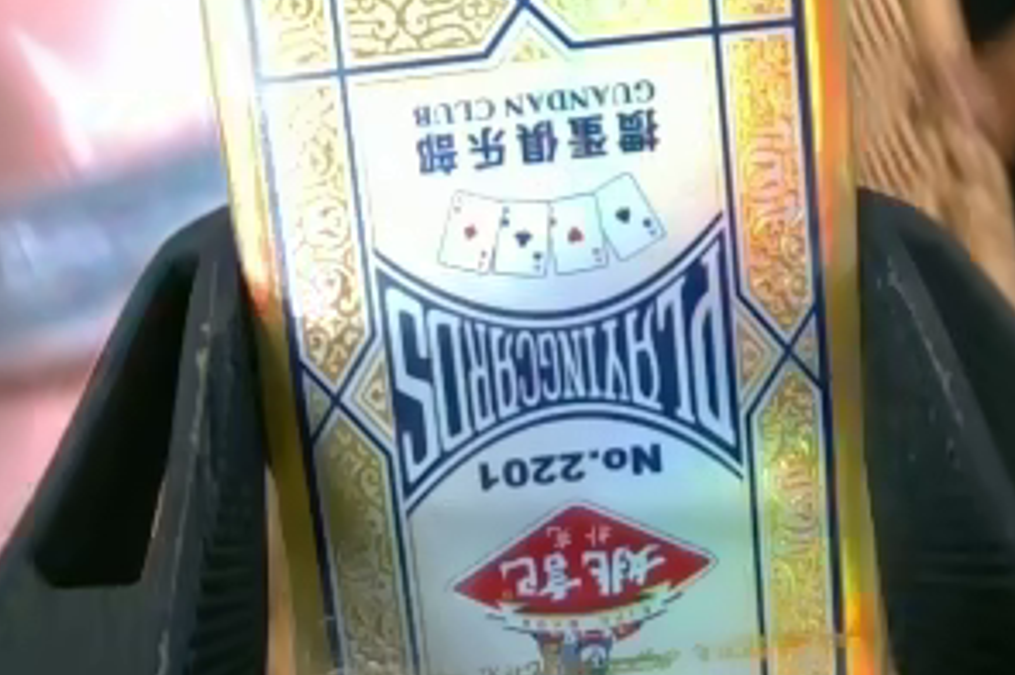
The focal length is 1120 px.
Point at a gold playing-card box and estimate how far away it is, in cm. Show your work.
Pixel: (531, 101)
Edge pixels: (265, 398), (857, 333)
Size in the image = sqrt((857 - 265)^2 + (398 - 333)^2) = 596 px
Physical size: about 5.6 cm
Distance = focal length * physical size / size in the image = 1120 * 5.6 / 596 = 10.5 cm
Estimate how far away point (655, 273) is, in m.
0.10
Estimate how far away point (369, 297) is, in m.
0.10
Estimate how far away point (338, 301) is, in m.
0.10
